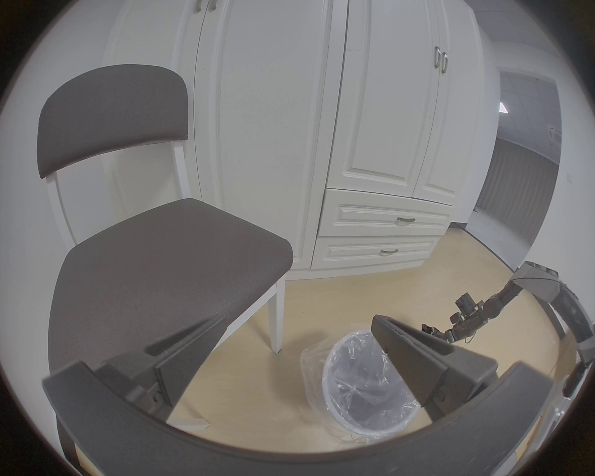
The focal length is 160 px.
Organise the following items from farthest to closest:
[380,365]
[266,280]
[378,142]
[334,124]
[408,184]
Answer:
[408,184], [378,142], [334,124], [380,365], [266,280]

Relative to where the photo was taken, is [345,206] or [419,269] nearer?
[345,206]

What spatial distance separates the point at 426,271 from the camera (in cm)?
87.6

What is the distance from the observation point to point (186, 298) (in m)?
0.143

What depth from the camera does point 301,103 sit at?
35.7 centimetres

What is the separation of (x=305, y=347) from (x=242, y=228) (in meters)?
0.471

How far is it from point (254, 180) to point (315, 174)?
191 mm

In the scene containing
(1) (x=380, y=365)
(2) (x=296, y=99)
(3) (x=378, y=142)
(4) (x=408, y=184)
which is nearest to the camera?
(1) (x=380, y=365)

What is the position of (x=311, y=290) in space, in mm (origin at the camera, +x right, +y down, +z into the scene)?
(66, 238, 714)

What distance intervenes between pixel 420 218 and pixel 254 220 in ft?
2.396

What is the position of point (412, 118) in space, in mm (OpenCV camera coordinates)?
(403, -417, 398)

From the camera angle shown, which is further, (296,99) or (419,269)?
(419,269)

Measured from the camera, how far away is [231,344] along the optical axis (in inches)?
18.37

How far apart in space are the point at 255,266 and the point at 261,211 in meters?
0.355

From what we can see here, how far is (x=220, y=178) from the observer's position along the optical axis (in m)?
0.439

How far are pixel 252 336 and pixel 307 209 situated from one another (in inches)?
19.36

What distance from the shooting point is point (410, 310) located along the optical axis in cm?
62.6

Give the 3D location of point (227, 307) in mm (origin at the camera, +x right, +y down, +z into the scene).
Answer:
(-72, 71, 149)

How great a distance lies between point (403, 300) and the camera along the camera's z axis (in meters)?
0.679

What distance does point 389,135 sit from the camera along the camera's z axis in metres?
0.432

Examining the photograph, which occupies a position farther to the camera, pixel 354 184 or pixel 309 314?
pixel 309 314

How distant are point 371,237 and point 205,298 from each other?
0.668 m

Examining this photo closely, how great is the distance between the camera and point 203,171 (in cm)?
41.5
